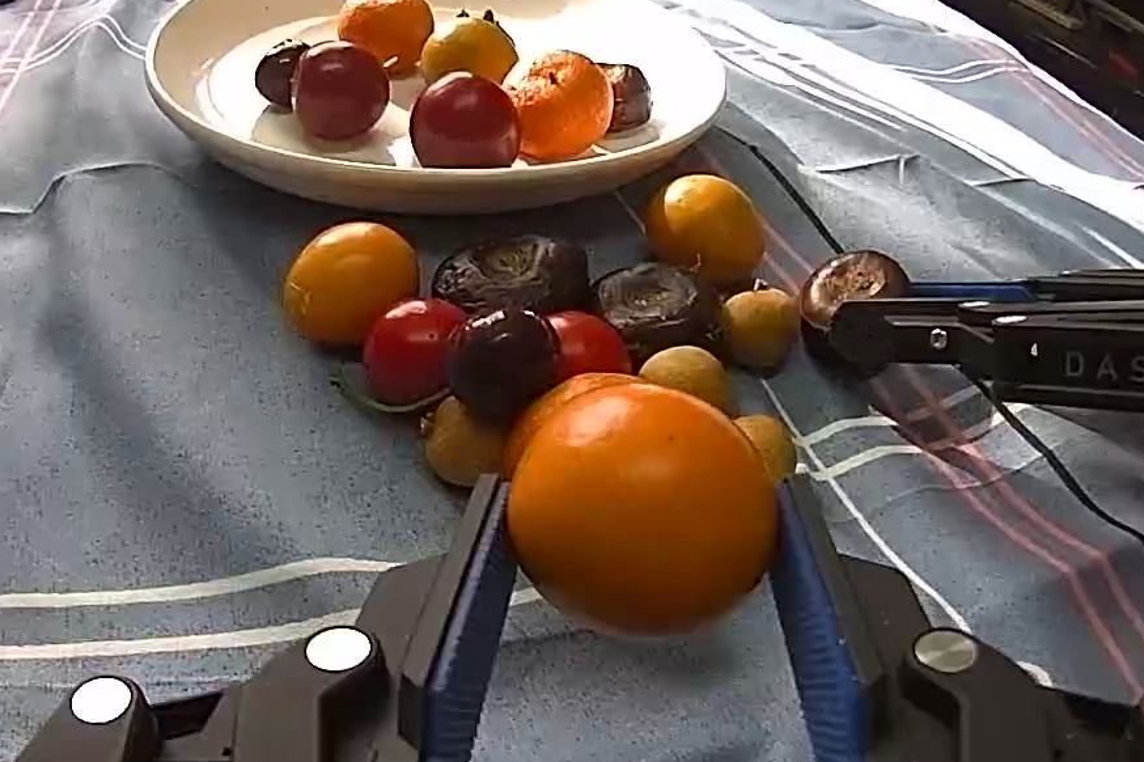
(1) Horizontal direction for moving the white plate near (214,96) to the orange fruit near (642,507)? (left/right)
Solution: Right.
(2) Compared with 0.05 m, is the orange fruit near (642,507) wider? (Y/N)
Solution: N.
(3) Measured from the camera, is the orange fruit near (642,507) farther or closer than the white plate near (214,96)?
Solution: Closer.
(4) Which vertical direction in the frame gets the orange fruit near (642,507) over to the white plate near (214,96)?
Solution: Up.
